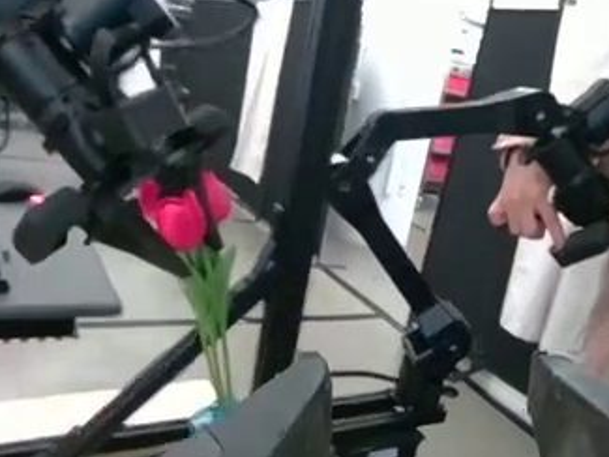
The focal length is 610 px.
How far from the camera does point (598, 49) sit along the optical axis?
85.90 inches

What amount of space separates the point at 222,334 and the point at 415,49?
4103 mm

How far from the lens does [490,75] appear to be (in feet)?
9.507

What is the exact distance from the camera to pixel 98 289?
3.084 feet

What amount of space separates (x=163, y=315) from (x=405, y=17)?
8.893 feet

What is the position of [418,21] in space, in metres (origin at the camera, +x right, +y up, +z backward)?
(0.815, 1.454, -4.313)

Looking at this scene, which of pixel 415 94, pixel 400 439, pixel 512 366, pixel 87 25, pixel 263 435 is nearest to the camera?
pixel 263 435

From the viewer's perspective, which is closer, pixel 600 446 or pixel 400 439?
pixel 600 446

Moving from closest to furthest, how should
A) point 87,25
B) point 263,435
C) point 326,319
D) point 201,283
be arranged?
point 263,435, point 87,25, point 201,283, point 326,319

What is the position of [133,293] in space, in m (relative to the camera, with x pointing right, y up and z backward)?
(-0.851, -0.334, -3.183)

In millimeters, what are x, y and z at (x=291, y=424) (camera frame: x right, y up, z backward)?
(-2, -25, -75)

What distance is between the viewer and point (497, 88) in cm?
283.8

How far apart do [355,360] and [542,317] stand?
102.5 centimetres

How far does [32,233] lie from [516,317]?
2341 millimetres

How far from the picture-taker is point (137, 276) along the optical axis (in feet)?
11.235

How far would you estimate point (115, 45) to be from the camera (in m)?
0.464

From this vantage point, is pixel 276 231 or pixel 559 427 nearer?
pixel 559 427

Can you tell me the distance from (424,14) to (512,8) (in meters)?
1.595

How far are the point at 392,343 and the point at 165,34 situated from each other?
302.1cm

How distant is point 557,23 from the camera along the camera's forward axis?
2483mm

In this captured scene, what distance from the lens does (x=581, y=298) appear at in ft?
7.094

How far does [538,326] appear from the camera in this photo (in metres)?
2.395

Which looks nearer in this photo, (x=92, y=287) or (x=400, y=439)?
(x=400, y=439)
